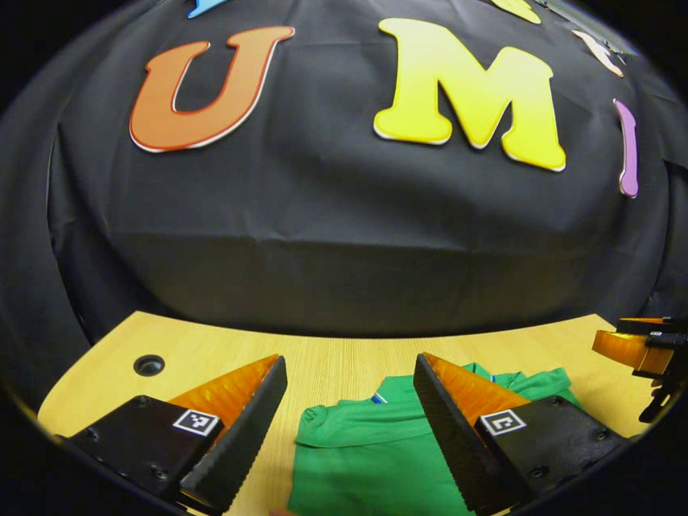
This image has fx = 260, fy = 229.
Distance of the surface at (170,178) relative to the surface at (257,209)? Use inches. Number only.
6.7
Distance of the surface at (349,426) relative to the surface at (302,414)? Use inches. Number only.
2.2
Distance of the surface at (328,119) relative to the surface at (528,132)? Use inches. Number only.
13.6
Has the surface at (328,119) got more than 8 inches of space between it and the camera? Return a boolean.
true
